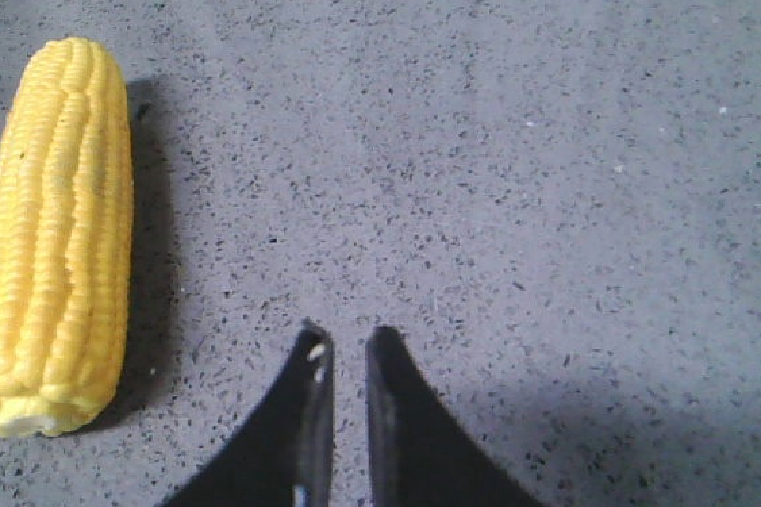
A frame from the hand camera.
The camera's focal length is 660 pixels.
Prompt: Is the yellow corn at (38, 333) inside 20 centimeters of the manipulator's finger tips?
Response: yes

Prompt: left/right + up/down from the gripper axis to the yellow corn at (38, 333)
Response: left 8.5 centimeters / down 3.0 centimeters

